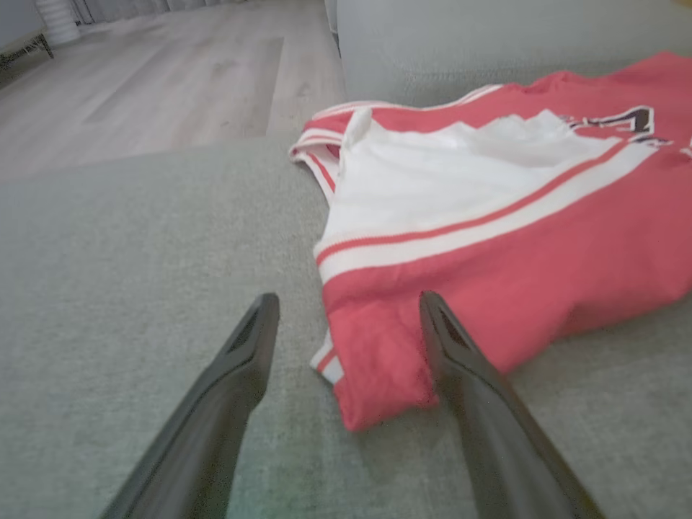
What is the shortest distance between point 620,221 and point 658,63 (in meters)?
0.253

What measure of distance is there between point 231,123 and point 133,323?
1184 mm

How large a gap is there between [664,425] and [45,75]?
8.716 ft

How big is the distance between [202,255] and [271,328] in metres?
0.080

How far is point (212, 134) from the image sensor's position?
1129 millimetres

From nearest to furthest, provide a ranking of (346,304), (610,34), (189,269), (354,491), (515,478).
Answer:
(515,478), (354,491), (346,304), (189,269), (610,34)

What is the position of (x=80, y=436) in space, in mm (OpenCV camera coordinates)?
(-81, 54, 102)

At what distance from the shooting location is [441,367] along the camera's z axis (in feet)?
0.267

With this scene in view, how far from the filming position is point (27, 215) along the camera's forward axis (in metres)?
0.213

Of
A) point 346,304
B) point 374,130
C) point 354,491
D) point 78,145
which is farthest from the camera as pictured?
point 78,145

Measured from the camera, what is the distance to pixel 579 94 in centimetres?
24.1

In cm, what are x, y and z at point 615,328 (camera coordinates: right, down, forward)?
(8.6, 2.2, 10.9)

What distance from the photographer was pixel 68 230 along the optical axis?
0.190 m

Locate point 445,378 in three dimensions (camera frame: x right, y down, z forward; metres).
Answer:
(0.023, 0.027, 0.080)

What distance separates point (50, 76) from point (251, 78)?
4.054ft

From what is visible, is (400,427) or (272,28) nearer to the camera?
(400,427)

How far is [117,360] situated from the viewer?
120 millimetres

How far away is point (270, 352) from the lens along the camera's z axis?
0.090m

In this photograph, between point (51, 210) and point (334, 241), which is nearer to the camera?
point (334, 241)

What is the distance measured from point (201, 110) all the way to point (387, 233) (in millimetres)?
1371

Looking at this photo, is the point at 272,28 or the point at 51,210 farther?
the point at 272,28

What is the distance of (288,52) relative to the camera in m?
1.701

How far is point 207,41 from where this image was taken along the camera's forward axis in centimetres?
200.2
